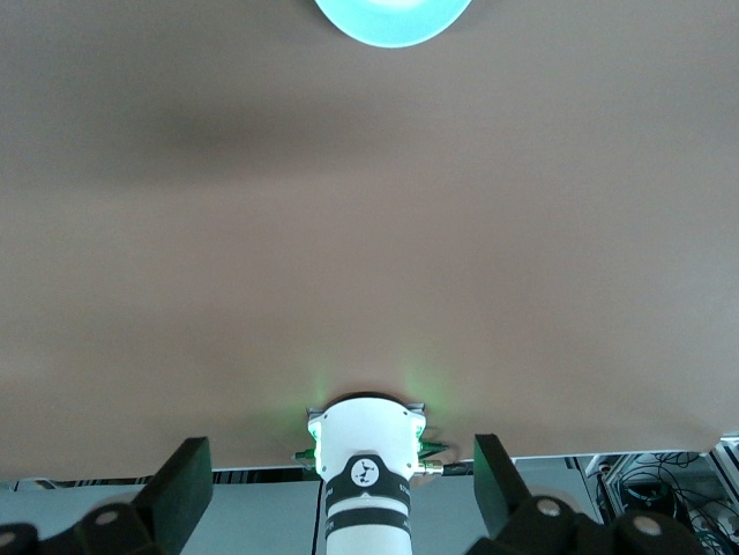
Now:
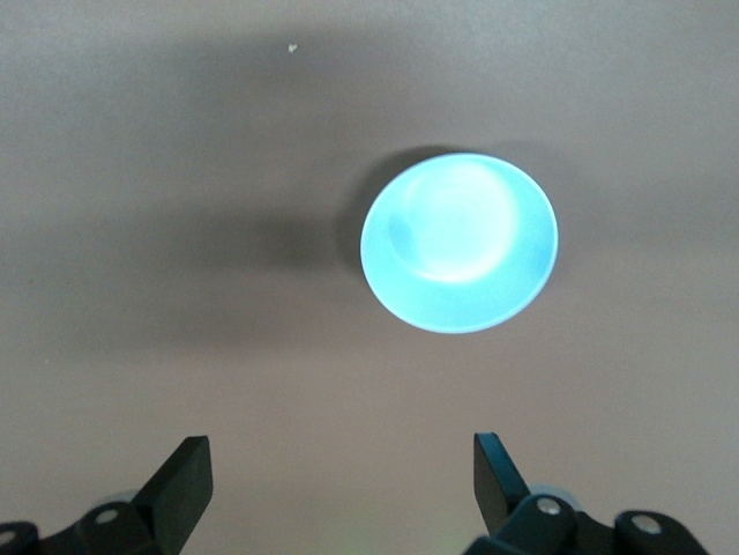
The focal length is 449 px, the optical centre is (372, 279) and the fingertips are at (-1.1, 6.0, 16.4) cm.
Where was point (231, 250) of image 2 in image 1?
out of view
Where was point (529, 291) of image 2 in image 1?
[456, 12]
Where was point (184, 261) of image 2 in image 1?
out of view
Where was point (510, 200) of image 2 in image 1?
out of view
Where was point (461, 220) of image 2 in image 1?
out of view
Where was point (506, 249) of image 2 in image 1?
out of view
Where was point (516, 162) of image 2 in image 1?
out of view
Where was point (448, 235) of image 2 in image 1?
out of view
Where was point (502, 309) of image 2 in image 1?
[435, 26]
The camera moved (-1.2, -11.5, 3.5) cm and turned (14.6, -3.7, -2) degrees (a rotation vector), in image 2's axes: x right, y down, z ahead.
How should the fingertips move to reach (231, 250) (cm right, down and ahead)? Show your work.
In image 1: out of view, so can't triangulate
Depth by eye ≈ 32.7 cm
Right of the camera = (x − centre x) × depth ÷ focal length = (231 − 372) × 32.7 ÷ 449 = -10.3 cm
Down from the camera = (y − centre y) × depth ÷ focal length = (250 − 279) × 32.7 ÷ 449 = -2.1 cm
Offset = (right, down, depth) − fingertips = (-10.3, -2.1, 32.7) − (-1.1, 6.0, 16.4) = (-9.2, -8.1, 16.3) cm
Between the fingers? no
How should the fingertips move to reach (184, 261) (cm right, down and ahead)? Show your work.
In image 1: out of view, so can't triangulate
Depth by eye ≈ 33.4 cm
Right of the camera = (x − centre x) × depth ÷ focal length = (184 − 372) × 33.4 ÷ 449 = -14.0 cm
Down from the camera = (y − centre y) × depth ÷ focal length = (261 − 279) × 33.4 ÷ 449 = -1.3 cm
Offset = (right, down, depth) − fingertips = (-14.0, -1.3, 33.4) − (-1.1, 6.0, 16.4) = (-12.9, -7.3, 17.0) cm
Between the fingers? no
